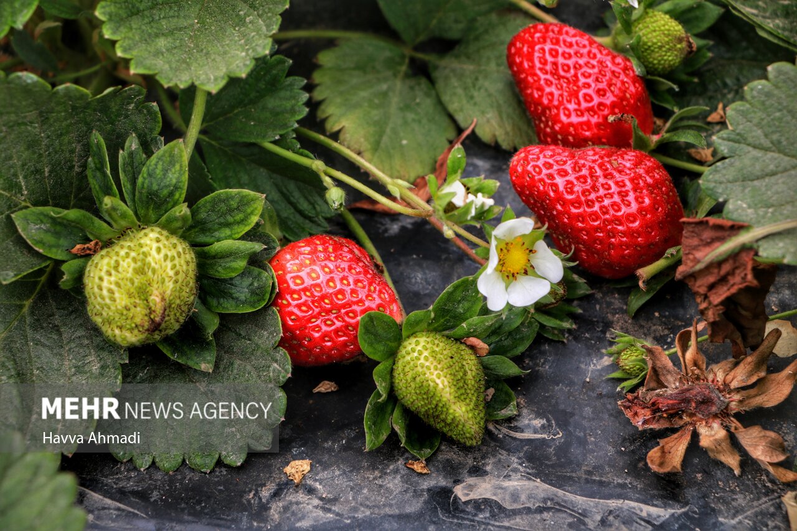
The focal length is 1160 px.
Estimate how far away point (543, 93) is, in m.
0.306
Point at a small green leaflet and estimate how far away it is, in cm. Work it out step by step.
Location: (381, 108)
Endpoints: (327, 50), (433, 168)
Size in pixels = sqrt((433 - 327)**2 + (168 - 50)**2) = 159 px
Actual size ~ 4.5 cm
Depth = focal length * actual size / size in pixels = 1160 * 4.5 / 159 = 32.8 cm
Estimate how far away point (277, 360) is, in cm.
26.9
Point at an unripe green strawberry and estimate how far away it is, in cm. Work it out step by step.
Location: (142, 287)
Endpoints: (104, 333), (180, 239)
Size in pixels = sqrt((180 - 104)**2 + (333 - 239)**2) = 121 px
Actual size ~ 2.6 cm
Depth = focal length * actual size / size in pixels = 1160 * 2.6 / 121 = 24.9 cm
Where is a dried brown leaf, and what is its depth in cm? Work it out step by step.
Location: (726, 283)
Endpoints: (699, 219), (751, 345)
Size in pixels = sqrt((751 - 699)**2 + (345 - 219)**2) = 136 px
Actual size ~ 3.0 cm
Depth = focal length * actual size / size in pixels = 1160 * 3.0 / 136 = 25.6 cm
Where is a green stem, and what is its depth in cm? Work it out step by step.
Location: (341, 178)
Endpoints: (261, 142), (424, 217)
Size in pixels = sqrt((424 - 261)**2 + (217 - 142)**2) = 179 px
Actual size ~ 4.3 cm
Depth = focal length * actual size / size in pixels = 1160 * 4.3 / 179 = 27.9 cm
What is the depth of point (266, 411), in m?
0.268
